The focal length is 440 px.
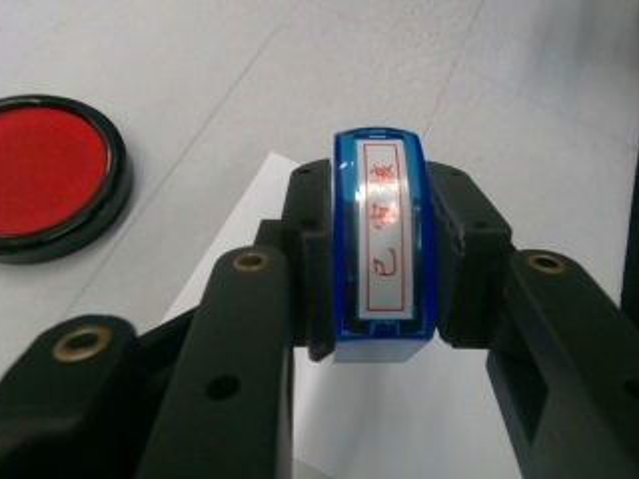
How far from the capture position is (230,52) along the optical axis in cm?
21.5

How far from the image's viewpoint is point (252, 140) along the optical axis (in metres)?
0.195

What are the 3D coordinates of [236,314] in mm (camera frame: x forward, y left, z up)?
(64, 12, -11)

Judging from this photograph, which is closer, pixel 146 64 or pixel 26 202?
pixel 26 202

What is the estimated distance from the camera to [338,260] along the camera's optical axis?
0.272ft

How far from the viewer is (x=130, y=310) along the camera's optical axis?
6.32 inches

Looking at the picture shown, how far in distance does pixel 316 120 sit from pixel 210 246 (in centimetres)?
7.8

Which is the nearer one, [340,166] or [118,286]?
[340,166]

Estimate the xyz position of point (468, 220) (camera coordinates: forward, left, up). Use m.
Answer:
(0.080, -0.028, 0.004)

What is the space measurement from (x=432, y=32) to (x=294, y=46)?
0.078 m

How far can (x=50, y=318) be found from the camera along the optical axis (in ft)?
0.516

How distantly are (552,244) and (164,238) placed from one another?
16.6cm

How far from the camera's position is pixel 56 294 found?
0.161 metres

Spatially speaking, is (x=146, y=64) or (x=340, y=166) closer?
(x=340, y=166)

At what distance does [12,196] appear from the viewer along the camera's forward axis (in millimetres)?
162

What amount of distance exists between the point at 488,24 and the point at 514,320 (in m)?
0.228

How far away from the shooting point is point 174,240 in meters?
0.173

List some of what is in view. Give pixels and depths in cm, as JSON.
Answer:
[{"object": "blue stamp", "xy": [382, 244], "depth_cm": 8.1}]
